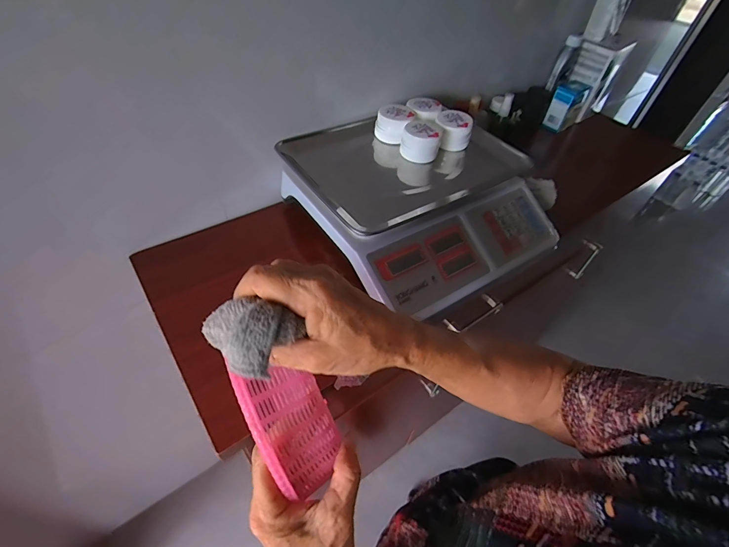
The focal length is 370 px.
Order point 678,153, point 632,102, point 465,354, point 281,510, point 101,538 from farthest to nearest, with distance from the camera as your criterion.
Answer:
1. point 632,102
2. point 101,538
3. point 678,153
4. point 465,354
5. point 281,510

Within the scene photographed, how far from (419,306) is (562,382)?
18.3cm

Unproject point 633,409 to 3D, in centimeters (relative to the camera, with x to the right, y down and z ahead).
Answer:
(18.3, 9.2, 25.2)

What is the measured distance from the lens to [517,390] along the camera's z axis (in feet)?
0.993

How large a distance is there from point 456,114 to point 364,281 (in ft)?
1.027

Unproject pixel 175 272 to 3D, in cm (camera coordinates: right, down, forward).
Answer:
(-27.1, -0.1, 53.1)

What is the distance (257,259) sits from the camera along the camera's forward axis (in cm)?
59.4

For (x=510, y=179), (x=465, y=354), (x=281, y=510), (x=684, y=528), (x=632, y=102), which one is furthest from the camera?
(x=632, y=102)

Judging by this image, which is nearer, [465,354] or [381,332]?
[381,332]

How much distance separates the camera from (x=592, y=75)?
798 millimetres

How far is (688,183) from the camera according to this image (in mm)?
2157

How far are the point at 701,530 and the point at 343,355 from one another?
0.195m

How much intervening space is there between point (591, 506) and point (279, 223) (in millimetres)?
515

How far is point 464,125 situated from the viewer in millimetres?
561

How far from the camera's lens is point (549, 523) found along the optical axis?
0.241 m

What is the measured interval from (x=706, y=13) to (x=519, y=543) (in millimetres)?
1747

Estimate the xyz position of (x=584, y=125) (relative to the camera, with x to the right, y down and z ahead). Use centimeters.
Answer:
(50.1, -33.9, 84.8)

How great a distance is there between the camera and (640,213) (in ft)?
7.136

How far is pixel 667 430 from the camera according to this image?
22.6 centimetres

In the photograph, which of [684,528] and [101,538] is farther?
[101,538]

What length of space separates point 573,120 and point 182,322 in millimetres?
885

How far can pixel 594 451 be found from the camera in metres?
0.275

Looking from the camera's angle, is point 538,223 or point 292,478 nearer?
point 292,478
